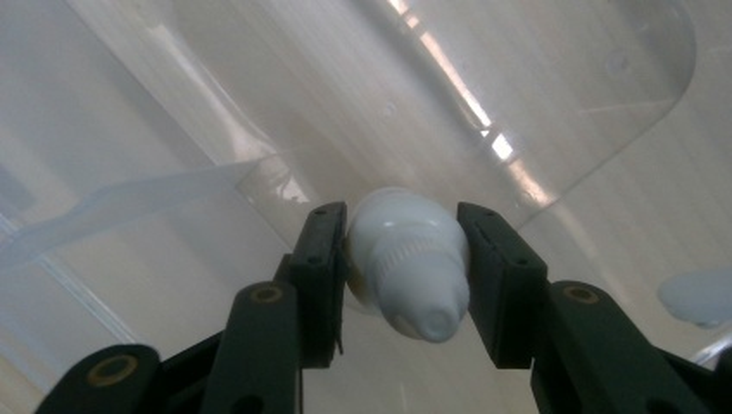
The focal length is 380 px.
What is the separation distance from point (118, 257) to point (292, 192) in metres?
0.086

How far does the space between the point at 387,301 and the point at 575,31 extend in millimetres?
134

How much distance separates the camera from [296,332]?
0.198 ft

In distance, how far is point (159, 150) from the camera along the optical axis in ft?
0.515

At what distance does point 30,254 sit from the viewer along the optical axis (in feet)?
0.551

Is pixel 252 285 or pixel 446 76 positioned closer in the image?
pixel 252 285

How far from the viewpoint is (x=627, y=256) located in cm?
16.3

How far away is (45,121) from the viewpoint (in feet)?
0.509

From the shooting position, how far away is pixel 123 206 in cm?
16.2

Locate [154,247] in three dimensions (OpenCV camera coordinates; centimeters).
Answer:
(-9.4, 1.8, 16.6)

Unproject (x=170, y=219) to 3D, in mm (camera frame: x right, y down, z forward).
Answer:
(-85, 6, 163)

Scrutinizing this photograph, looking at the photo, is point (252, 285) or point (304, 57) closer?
point (252, 285)

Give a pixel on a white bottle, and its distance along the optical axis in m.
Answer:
[408,266], 0.075 m

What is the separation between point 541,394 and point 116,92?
178 mm

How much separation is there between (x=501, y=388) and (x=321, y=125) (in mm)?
149

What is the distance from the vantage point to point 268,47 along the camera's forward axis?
0.483 ft

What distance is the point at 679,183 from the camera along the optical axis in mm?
156
